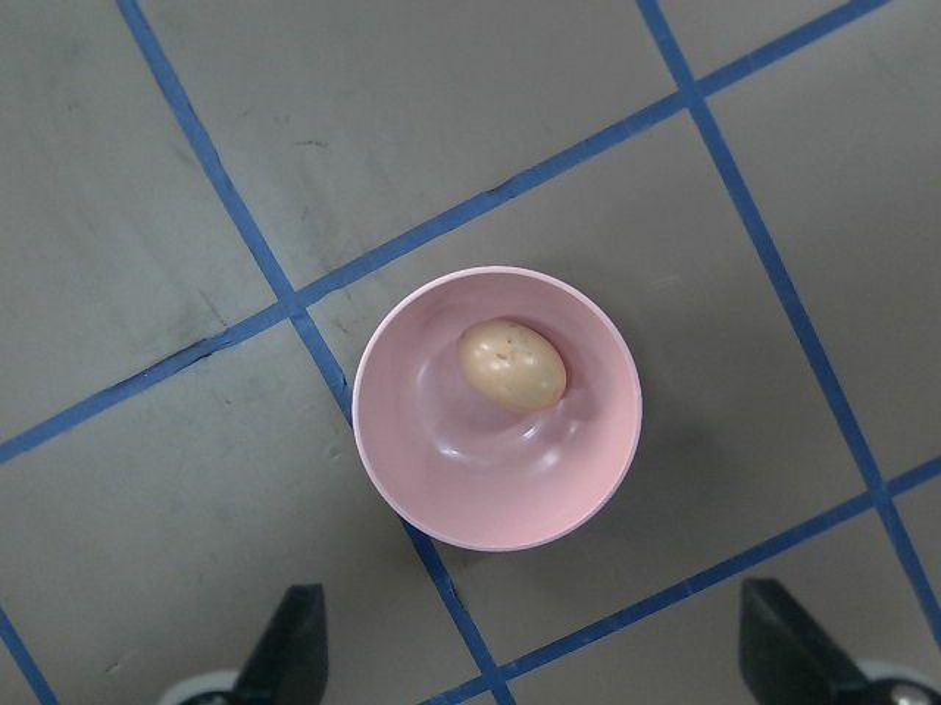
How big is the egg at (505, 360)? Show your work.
Physical span ≈ 5.3 cm
Endpoints: (465, 331), (560, 399)
Span in the image = √((560 − 465)² + (399 − 331)²) = 117 px
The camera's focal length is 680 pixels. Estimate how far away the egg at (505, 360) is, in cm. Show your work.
Depth = focal length × physical span ÷ span in the image = 680 × 5.3 ÷ 117 = 30.8 cm
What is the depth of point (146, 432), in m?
0.345
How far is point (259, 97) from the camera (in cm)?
31.5
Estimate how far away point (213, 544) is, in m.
0.351
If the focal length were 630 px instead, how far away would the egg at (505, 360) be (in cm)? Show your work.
Depth = focal length × physical span ÷ span in the image = 630 × 5.3 ÷ 117 = 28.5 cm
